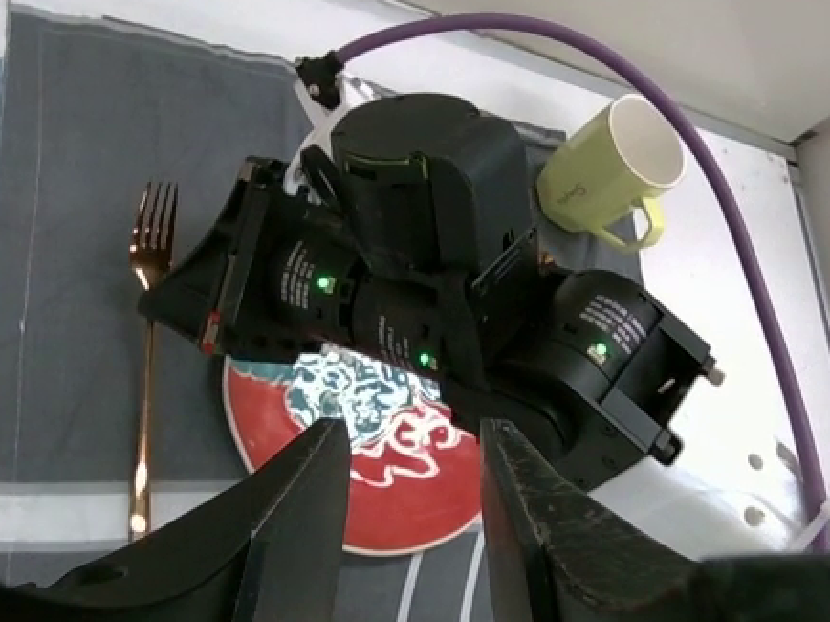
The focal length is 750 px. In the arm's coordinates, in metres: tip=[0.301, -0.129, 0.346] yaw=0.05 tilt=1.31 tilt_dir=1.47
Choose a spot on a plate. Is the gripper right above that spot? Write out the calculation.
Plate: at (415, 471)
Where the gripper would land: (140, 571)
Gap right in the image ≈ 0.169 m
Gap up in the image ≈ 0.072 m
Image right, in the arm's axes = (cos(yaw), sin(yaw)) = (cos(0.05), sin(0.05)) = (0.999, 0.050)
Image up, in the arm's axes = (-sin(yaw), cos(yaw)) = (-0.050, 0.999)
Move = gap right × image right + gap up × image up = 0.169 × (0.999, 0.050) + 0.072 × (-0.050, 0.999) = (0.165, 0.080) m
Target = tip + move = (0.301, -0.129) + (0.165, 0.080) = (0.466, -0.049) m
Length of the move = √(0.165² + 0.080²) = 0.183 m
Lined up (within 0.02 m)? 0.183 ≥ 0.02, so no
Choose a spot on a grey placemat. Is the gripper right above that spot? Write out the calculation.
Grey placemat: at (117, 108)
Where the gripper would land: (140, 571)
Gap right in the image ≈ -0.056 m
Gap up in the image ≈ 0.290 m
Image right, in the arm's axes = (cos(yaw), sin(yaw)) = (cos(0.05), sin(0.05)) = (0.999, 0.050)
Image up, in the arm's axes = (-sin(yaw), cos(yaw)) = (-0.050, 0.999)
Move = gap right × image right + gap up × image up = -0.056 × (0.999, 0.050) + 0.290 × (-0.050, 0.999) = (-0.070, 0.287) m
Target = tip + move = (0.301, -0.129) + (-0.070, 0.287) = (0.231, 0.158) m
Length of the move = √((-0.070)² + 0.287²) = 0.295 m
Lined up (within 0.02 m)? 0.295 ≥ 0.02, so no
